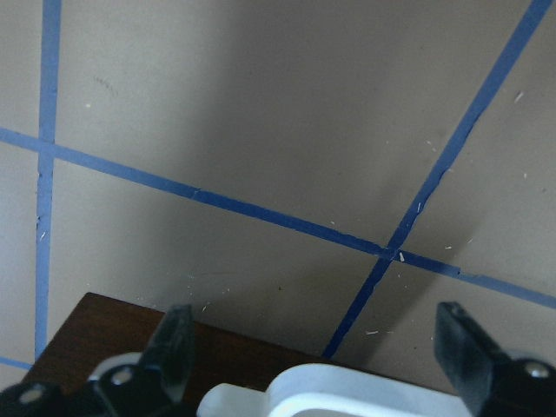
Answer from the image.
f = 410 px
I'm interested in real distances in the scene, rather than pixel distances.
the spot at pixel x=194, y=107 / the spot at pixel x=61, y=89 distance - 3 inches
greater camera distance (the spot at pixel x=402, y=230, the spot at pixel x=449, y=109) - The spot at pixel x=402, y=230
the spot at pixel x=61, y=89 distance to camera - 9 inches
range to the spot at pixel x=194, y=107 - 9 inches
